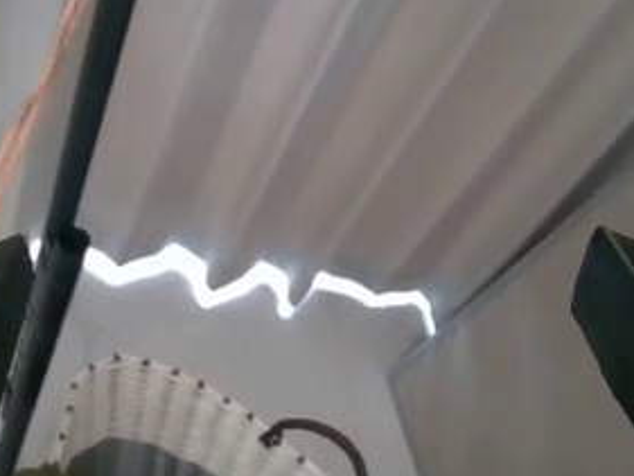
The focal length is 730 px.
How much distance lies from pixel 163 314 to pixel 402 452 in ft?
1.853

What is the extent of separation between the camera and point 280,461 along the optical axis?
0.823 meters

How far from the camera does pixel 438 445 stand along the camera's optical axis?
148.6 centimetres

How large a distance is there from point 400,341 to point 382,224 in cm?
32.3

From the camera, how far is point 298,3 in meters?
1.130

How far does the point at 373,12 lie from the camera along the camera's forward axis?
1.155 meters

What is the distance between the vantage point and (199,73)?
1198 millimetres

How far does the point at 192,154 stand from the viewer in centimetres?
133.0

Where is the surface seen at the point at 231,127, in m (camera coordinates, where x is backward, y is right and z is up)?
(-1.296, -0.152, 0.192)

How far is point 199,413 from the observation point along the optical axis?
0.858 metres

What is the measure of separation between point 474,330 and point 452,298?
184 mm

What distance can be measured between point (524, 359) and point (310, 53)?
68.7 centimetres

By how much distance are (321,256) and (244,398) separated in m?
0.340

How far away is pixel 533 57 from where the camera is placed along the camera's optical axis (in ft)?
4.148

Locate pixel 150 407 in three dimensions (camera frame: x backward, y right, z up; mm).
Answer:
(-868, -203, -206)

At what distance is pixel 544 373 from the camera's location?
1346 millimetres

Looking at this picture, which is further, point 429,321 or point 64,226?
point 429,321

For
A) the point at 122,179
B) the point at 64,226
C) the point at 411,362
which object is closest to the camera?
the point at 64,226

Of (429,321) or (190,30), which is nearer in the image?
(190,30)

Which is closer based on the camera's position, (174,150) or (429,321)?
(174,150)

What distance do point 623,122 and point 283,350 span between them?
2.549 feet

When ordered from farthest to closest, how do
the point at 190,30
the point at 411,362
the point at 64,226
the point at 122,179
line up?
the point at 411,362, the point at 122,179, the point at 190,30, the point at 64,226

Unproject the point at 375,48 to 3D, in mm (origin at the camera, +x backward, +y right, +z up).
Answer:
(-1204, 91, 301)
